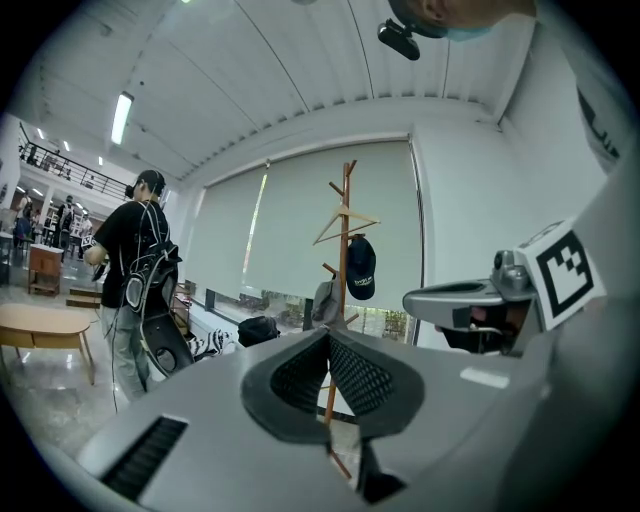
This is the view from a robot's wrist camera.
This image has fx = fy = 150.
### Which is at a greater distance from the camera, the point at [351, 204] or the point at [228, 312]?
I think the point at [228, 312].

### Judging by depth only, is the point at [285, 252] nearer to the viewer than the point at [257, 313]? True or false?
True

### Is the point at [404, 323] less than 10ft out from the lens? True or false?
True

### Along the viewing direction, how far away is the point at [208, 171]?
It's about 7.4ft away.

